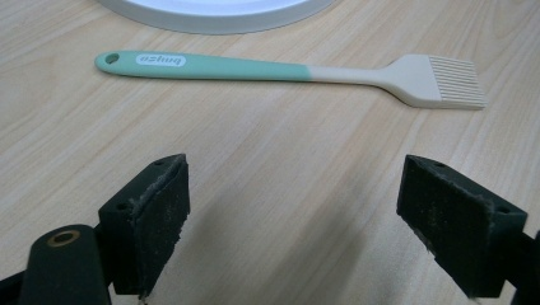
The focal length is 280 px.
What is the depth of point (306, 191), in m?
0.123
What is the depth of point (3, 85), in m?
0.134
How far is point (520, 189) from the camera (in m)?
0.130
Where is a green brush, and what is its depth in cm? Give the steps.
Location: (287, 70)
Endpoints: (97, 56), (479, 85)
Apparent size = √((479 − 97)² + (85 − 56)²) = 383 px
Physical size ≈ 20.2 cm
Distance from the camera = focal length × physical size ÷ apparent size = 280 × 20.2 ÷ 383 = 14.8 cm
